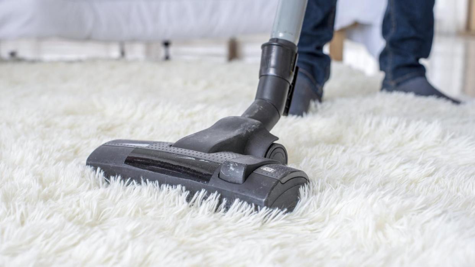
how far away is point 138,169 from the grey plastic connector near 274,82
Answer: 25.5 cm
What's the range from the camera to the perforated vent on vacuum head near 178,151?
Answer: 77.1 cm
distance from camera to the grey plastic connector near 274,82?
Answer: 92.2 cm
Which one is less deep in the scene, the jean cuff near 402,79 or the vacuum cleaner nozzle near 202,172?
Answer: the vacuum cleaner nozzle
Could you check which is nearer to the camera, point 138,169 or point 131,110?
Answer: point 138,169
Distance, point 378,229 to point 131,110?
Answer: 67.1 cm
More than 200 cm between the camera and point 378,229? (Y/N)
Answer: N
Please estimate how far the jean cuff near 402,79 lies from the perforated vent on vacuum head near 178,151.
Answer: 94.1 cm
